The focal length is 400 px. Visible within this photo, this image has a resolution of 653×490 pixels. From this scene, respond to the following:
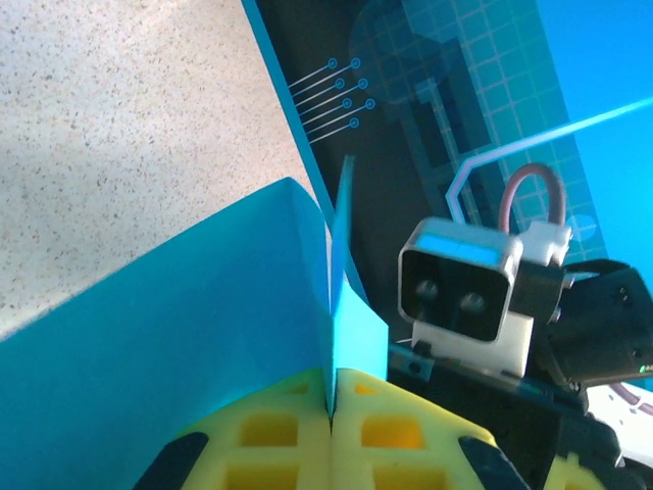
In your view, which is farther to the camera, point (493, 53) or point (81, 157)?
point (493, 53)

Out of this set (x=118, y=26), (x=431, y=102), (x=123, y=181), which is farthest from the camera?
(x=431, y=102)

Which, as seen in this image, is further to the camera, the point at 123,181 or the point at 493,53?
the point at 493,53

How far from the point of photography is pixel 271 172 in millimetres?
604

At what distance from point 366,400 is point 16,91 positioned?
379 mm

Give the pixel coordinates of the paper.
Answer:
(204, 336)

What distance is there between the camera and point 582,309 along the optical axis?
21.0 cm

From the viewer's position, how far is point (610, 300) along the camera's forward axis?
0.205m

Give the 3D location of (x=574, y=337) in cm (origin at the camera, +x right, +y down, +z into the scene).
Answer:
(13.2, 4.9, 20.9)

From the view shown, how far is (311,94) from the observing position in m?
0.741

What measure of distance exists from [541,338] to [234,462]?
0.208 m

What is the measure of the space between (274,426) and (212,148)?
47.5 cm

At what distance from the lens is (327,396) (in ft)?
0.245

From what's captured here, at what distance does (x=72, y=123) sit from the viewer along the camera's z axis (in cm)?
34.6

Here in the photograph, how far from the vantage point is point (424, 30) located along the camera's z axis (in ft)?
2.093

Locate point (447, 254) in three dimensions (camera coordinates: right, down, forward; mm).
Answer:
(45, 4, 149)

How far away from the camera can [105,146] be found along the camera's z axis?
0.367m

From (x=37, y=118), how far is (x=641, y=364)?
17.39 inches
